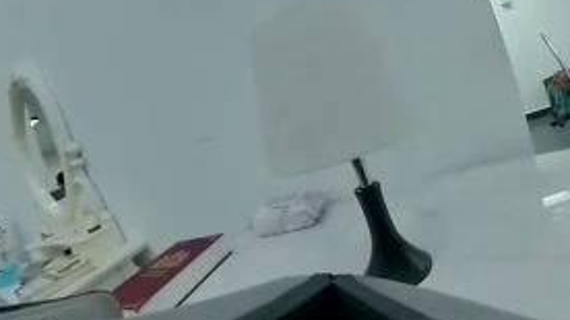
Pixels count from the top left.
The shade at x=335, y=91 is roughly 154 mm across.
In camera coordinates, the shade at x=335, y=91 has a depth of 304 mm.
